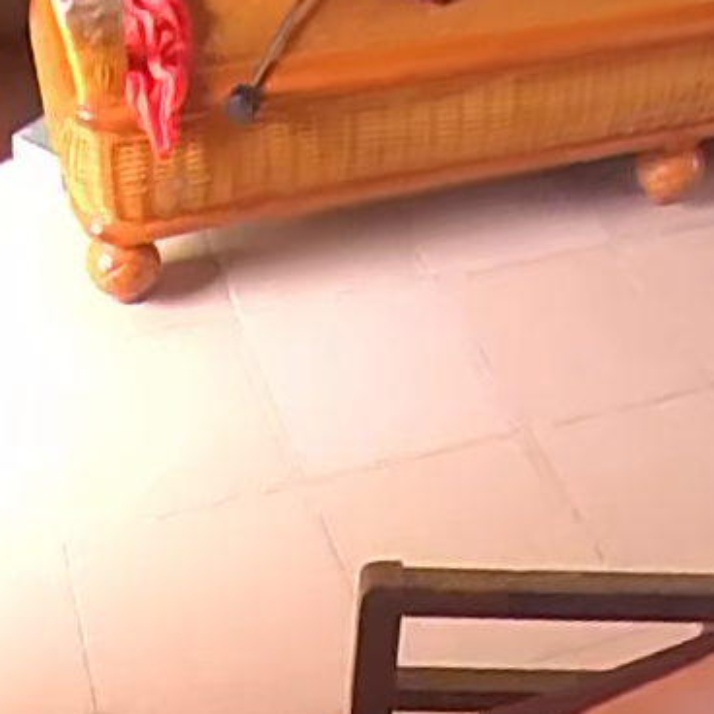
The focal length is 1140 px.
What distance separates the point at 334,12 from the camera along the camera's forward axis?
55.51 inches

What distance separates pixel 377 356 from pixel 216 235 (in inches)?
12.85

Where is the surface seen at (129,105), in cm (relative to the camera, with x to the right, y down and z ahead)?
(-25.1, -27.7, 123.5)

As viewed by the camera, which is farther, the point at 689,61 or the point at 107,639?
the point at 689,61

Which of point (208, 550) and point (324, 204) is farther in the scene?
point (324, 204)

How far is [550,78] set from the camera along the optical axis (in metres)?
1.461

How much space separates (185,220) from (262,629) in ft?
1.705

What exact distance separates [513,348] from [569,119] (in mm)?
399

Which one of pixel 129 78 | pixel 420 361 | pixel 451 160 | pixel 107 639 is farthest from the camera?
pixel 420 361

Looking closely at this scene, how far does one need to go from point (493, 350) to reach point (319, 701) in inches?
23.70

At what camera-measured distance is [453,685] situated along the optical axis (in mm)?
760

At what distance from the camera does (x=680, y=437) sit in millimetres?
1591

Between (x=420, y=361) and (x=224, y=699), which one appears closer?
(x=224, y=699)

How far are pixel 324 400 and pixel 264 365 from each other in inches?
4.50

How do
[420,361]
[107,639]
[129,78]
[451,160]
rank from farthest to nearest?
[420,361] → [451,160] → [107,639] → [129,78]

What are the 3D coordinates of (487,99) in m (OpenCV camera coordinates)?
(0.166, -0.328, 1.458)

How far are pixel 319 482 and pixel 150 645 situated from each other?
277mm

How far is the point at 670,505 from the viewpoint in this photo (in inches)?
64.42

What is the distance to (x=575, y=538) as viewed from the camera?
61.68 inches

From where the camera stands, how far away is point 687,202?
1718 millimetres

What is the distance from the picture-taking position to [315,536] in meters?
1.377

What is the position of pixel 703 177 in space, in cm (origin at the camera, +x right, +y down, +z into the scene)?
(50.0, -26.1, 168.6)

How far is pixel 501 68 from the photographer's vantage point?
146.7cm
